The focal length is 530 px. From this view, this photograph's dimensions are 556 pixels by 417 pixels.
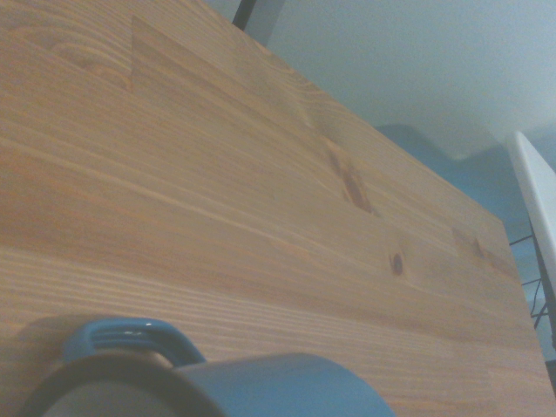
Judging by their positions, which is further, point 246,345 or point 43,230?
point 246,345

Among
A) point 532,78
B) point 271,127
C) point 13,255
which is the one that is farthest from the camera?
point 532,78

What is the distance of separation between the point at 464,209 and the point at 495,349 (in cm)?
13.9

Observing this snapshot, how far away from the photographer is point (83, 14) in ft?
0.750

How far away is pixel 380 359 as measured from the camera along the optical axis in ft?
0.995

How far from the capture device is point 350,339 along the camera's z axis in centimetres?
28.9

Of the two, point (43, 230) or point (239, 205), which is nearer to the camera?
point (43, 230)

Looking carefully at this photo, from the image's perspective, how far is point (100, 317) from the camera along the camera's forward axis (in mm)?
179

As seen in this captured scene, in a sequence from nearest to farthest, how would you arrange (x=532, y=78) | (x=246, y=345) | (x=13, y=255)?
1. (x=13, y=255)
2. (x=246, y=345)
3. (x=532, y=78)

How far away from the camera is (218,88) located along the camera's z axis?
11.23 inches

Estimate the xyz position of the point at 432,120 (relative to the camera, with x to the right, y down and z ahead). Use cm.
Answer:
(23.7, -13.5, 81.5)

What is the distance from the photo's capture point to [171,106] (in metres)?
0.249

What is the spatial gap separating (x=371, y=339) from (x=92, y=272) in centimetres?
17.7

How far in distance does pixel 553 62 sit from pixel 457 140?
0.603 ft

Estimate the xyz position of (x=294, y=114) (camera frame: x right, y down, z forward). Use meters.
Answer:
(0.010, -0.060, 0.340)

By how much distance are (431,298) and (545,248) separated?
1.228 feet

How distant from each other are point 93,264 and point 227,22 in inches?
7.64

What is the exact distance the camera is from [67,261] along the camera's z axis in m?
0.178

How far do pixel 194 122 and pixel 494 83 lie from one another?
61.6cm

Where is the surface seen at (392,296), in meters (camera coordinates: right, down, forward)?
(0.074, 0.057, 0.343)

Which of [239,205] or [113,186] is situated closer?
[113,186]

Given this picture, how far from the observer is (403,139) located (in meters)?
0.849

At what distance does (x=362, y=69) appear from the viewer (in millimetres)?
723
